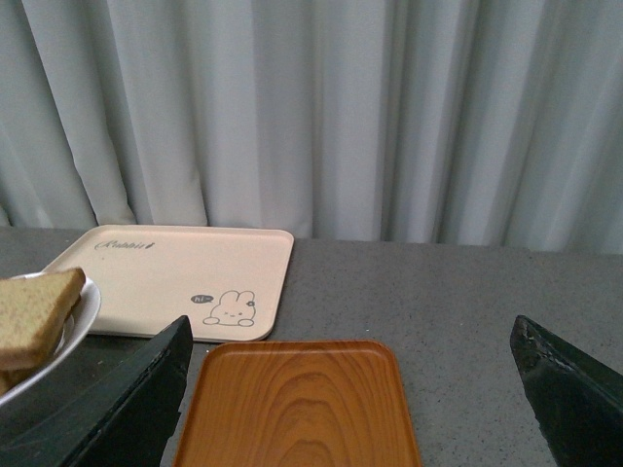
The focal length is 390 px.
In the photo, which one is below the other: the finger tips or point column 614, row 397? In the photo, point column 614, row 397 is below the finger tips.
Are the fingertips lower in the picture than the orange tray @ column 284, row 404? No.
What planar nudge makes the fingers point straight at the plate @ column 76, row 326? 239 mm left and 194 mm down.
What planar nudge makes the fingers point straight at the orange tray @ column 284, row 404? 37 mm left and 279 mm down.
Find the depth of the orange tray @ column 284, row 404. About 399 mm from the camera.
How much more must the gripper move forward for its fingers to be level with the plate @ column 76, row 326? Roughly 206 mm.
